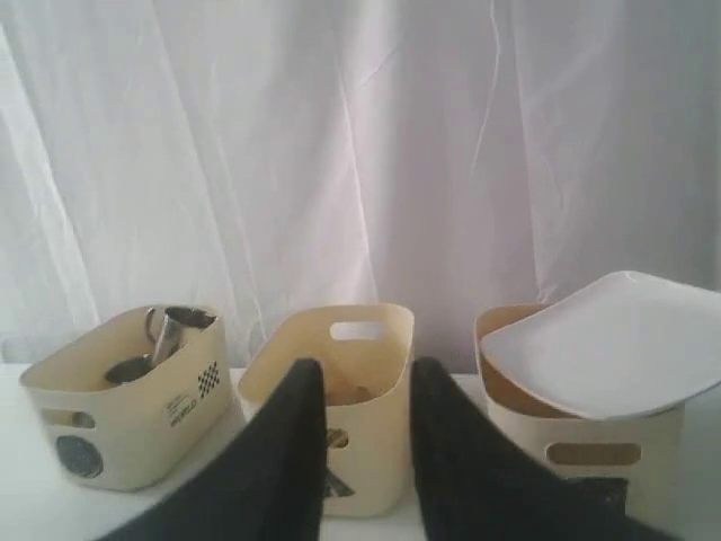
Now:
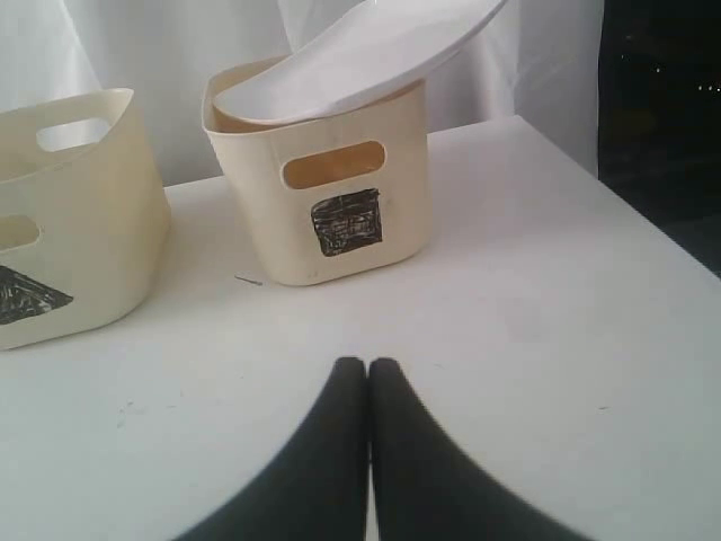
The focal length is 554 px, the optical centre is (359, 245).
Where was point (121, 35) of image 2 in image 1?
[404, 252]
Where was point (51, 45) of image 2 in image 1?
[351, 251]
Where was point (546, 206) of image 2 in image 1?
out of view
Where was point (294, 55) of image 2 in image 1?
[554, 314]
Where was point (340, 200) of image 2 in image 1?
[592, 480]
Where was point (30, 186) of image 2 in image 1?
[355, 415]
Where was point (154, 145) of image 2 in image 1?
hidden
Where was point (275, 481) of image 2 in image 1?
on the gripper
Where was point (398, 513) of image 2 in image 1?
on the gripper
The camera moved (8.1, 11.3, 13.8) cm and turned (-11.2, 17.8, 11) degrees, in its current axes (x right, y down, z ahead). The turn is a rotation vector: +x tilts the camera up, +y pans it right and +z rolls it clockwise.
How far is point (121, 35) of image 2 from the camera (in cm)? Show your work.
Match in image 1: (404, 252)
Lens distortion: small
Without the rotation = (404, 252) rotated by (11.2, -17.8, -11) degrees = (219, 149)
Shift in y = 149 - 35 = 114 px
Pixels from centre = 149 - 245 = -96 px
Depth = (focal length · move down - pixels from centre · move ahead) / shift = (554 · 11.3 - (-96) · 13.8) / 114 = (6260.2 - (-1324.8)) / 114 = 7585 / 114 = 66.5 cm
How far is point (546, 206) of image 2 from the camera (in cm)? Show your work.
Match in image 1: out of view, so can't triangulate
Estimated depth ≈ 53.6 cm
